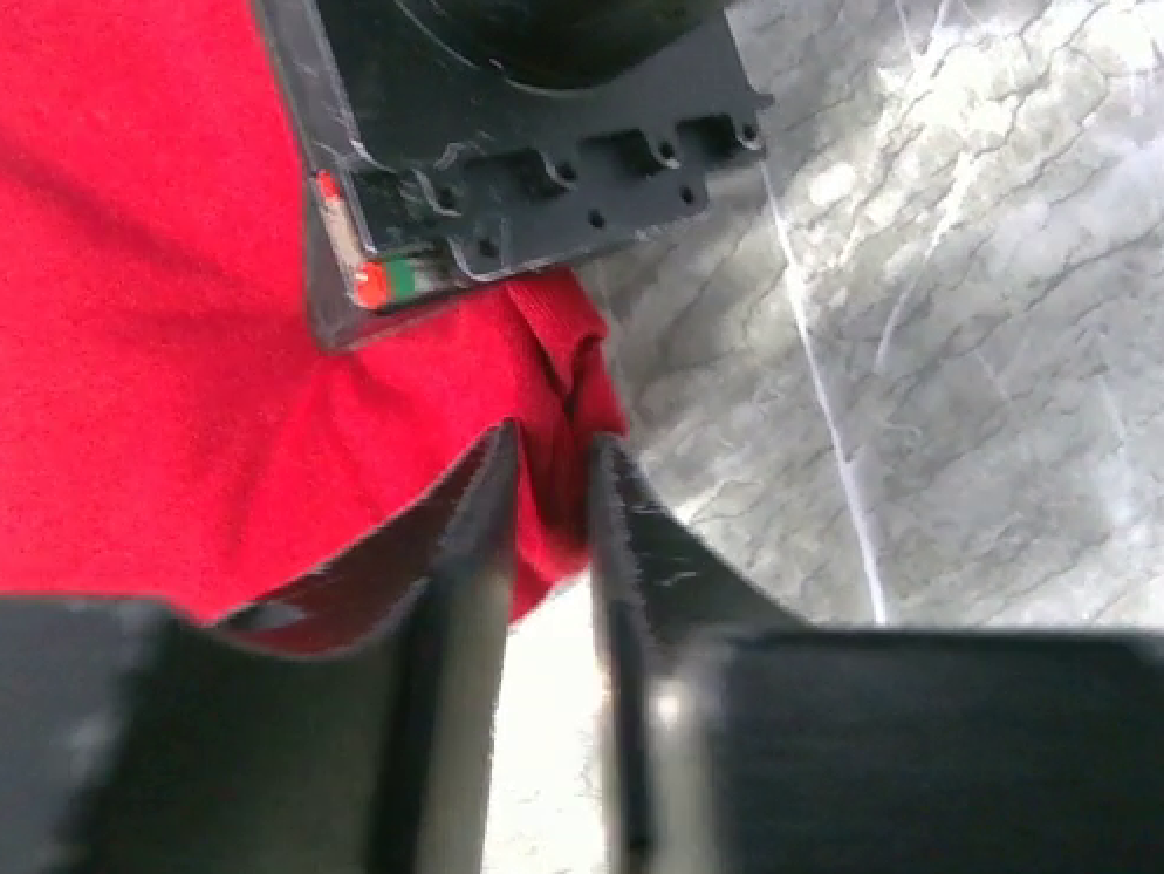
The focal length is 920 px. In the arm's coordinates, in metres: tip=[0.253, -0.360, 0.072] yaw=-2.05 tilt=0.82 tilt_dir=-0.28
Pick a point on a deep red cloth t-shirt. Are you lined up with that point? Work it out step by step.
Deep red cloth t-shirt: pixel (94, 401)
Where the gripper would land if lowered straight down: (600, 416)
Gap right in the image ≈ -0.117 m
Gap up in the image ≈ -0.002 m
Image right, in the arm's axes = (cos(yaw), sin(yaw)) = (cos(-2.05), sin(-2.05)) = (-0.461, -0.887)
Image up, in the arm's axes = (-sin(yaw), cos(yaw)) = (0.887, -0.461)
Move = gap right · image right + gap up · image up = -0.117 · (-0.461, -0.887) + (-0.002) · (0.887, -0.461) = (0.052, 0.105) m
Goal = tip + move = (0.253, -0.360) + (0.052, 0.105) = (0.305, -0.255) m
Length of the move = √(0.052² + 0.105²) = 0.117 m
Lined up (within 0.02 m)? 0.117 ≥ 0.02, so no
